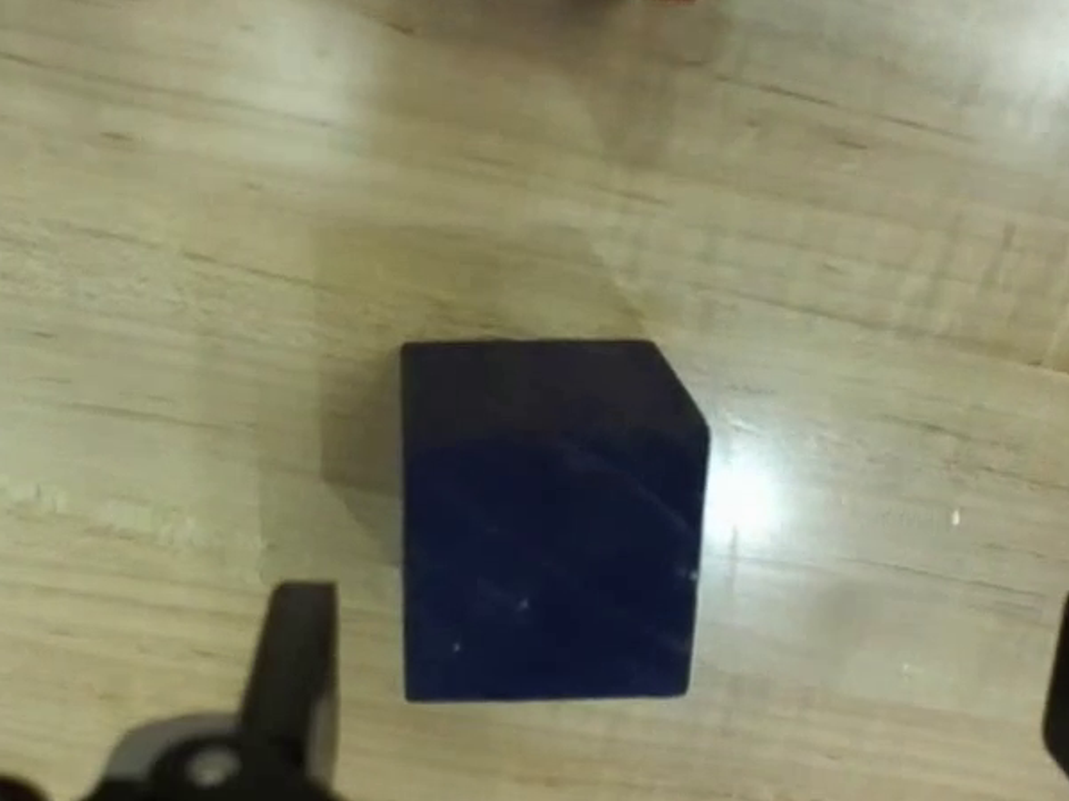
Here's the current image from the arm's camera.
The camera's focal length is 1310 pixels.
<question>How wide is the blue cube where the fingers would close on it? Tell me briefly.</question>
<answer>The physical width of the blue cube comes out to 0.050m.</answer>
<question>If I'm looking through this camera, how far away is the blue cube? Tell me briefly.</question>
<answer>In camera coordinates, the blue cube has a depth of 0.220m.</answer>
